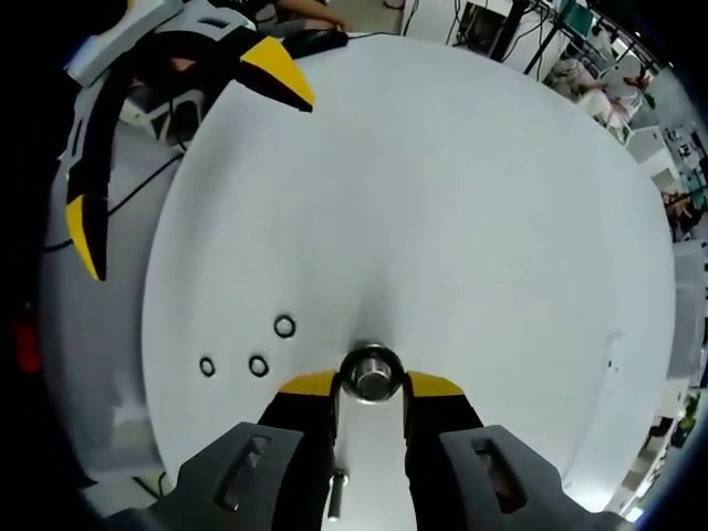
Calculate the distance from point 502,170 to point 501,356. (Unit: cm)
Answer:
17.9
Judging by depth only, is point 372,350 nearer to the viewer than point 451,295?
Answer:
yes
what depth is point 501,356 at
(Unit: cm)
Answer:
16.6
Estimate the distance from the camera to point 489,366. (Unit: cm)
Answer:
16.5
So how far is point 489,366 from point 451,295 (cm)?
Answer:
7.2
